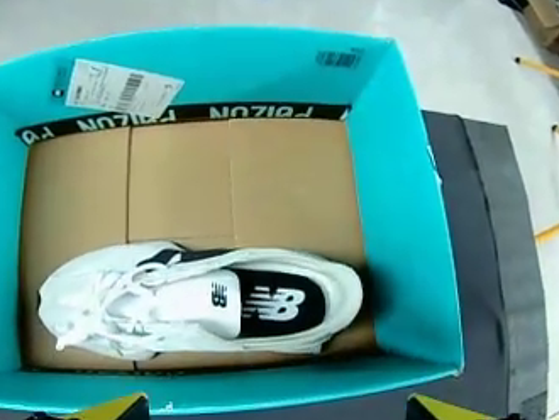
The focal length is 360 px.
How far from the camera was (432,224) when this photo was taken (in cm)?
24.9

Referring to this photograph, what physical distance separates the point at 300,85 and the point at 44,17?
1855 mm

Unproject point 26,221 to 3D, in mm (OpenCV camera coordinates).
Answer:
(-290, 0, 335)

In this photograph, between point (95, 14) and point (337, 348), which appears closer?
point (337, 348)

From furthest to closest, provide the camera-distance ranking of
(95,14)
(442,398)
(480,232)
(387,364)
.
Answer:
(95,14)
(480,232)
(442,398)
(387,364)

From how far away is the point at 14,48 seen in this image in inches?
51.11

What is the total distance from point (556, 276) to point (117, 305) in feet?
5.884

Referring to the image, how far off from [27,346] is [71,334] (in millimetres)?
132

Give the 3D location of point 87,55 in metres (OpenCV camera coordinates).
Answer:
(-0.164, -0.143, 0.258)

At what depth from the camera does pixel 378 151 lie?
33.8 cm

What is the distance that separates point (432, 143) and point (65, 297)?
46.4 centimetres

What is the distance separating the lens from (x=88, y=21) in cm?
137.9

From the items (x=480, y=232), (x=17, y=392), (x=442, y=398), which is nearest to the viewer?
(x=17, y=392)

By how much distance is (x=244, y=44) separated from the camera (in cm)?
28.6

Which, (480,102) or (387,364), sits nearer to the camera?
(387,364)

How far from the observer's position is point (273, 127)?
0.408 m

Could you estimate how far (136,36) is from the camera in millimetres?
254

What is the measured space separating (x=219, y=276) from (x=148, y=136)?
208 mm

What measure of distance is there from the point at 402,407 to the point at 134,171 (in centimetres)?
39.9

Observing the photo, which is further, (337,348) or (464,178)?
(464,178)

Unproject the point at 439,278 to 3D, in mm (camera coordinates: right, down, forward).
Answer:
(118, 47, 240)

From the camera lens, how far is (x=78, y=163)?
1.194ft

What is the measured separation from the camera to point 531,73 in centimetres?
173.5
